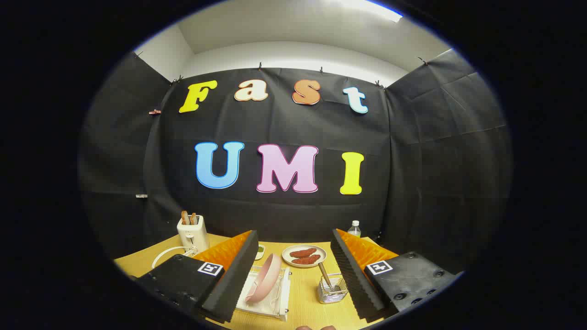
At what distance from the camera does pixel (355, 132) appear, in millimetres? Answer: 886 mm
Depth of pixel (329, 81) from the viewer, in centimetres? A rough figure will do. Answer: 88 cm
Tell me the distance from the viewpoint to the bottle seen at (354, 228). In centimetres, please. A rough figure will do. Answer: 56 cm
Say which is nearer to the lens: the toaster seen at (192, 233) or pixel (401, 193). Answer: the toaster seen at (192, 233)
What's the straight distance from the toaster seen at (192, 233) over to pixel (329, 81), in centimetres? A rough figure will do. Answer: 131 cm
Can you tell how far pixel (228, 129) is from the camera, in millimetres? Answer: 784 mm
